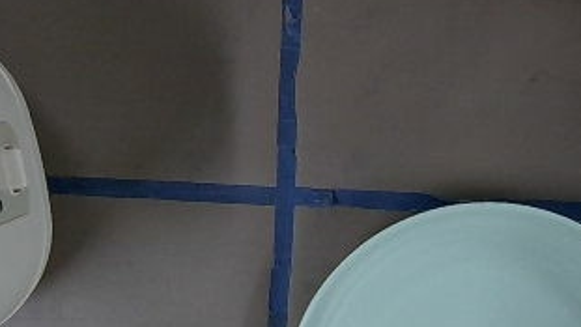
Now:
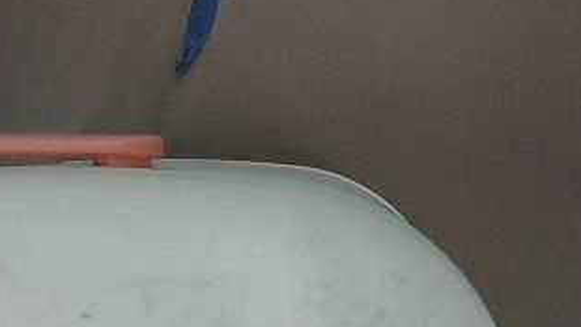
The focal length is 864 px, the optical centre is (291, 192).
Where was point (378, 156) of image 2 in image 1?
out of view
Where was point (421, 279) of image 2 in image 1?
out of view
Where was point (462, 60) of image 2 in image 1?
out of view
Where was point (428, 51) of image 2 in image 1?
out of view
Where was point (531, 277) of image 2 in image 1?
[114, 77]
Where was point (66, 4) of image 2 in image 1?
out of view
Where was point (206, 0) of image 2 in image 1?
out of view
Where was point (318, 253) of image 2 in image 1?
out of view
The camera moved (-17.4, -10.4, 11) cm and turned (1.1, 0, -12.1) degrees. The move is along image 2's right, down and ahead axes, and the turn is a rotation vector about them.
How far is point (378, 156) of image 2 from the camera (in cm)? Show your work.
Same point in image 1: out of view, so can't triangulate
Depth by eye ≈ 34.3 cm
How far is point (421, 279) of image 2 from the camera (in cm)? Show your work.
Same point in image 1: out of view, so can't triangulate
Depth by eye ≈ 16.9 cm
